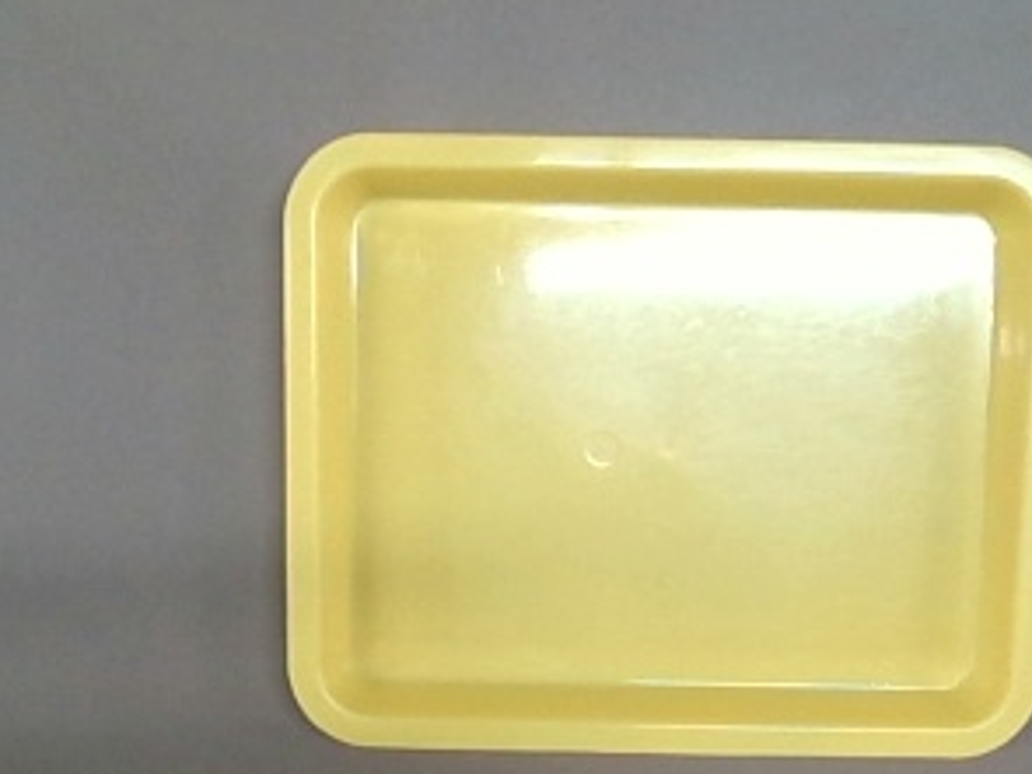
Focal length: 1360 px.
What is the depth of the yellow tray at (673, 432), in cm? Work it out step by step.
Physical size ≈ 26.3 cm
Opposite edges: (667, 752), (680, 143)
Size in the image = √((680 − 667)² + (752 − 143)²) = 609 px
Distance from the camera = focal length × physical size ÷ size in the image = 1360 × 26.3 ÷ 609 = 58.7 cm
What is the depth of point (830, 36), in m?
0.583
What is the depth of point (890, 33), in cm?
58.3
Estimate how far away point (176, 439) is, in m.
0.612
